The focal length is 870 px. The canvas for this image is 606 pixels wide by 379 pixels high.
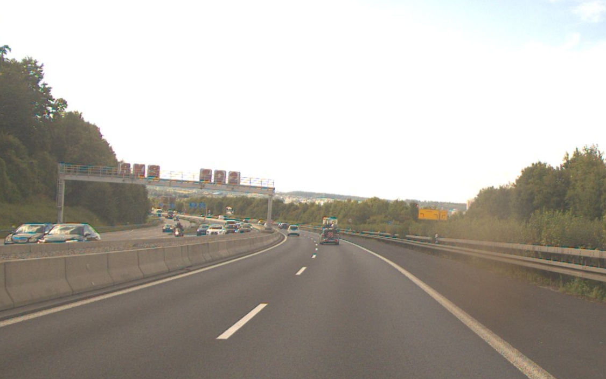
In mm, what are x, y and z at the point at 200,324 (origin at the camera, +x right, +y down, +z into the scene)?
(-1635, 2058, 14002)

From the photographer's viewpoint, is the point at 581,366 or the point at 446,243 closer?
the point at 581,366

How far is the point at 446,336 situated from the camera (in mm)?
12821

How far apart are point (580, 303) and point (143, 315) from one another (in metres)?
9.33

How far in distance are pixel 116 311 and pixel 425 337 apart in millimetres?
6489

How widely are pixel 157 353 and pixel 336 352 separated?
2.21 metres

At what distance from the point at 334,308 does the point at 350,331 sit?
156 inches

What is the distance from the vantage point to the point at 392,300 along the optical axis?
1934cm

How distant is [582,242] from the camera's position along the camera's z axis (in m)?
26.8

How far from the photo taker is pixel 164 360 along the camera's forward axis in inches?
402

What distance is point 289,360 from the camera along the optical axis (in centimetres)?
1020

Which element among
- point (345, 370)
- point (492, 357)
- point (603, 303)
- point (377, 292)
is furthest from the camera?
point (377, 292)

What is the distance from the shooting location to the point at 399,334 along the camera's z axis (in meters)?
12.8

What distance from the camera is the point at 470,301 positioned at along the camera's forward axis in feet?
62.1

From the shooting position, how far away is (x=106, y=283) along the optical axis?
76.0ft

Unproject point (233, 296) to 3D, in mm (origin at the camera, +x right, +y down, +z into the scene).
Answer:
(-1581, 2335, 20028)

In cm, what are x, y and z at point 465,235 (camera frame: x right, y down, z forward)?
(922, 250, 4886)

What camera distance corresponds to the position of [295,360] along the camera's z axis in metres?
10.3

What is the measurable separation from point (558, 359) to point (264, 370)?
360cm

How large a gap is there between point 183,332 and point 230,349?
7.53ft

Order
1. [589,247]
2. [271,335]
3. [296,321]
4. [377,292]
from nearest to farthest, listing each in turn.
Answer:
[271,335], [296,321], [377,292], [589,247]

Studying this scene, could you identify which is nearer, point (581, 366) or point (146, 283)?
point (581, 366)
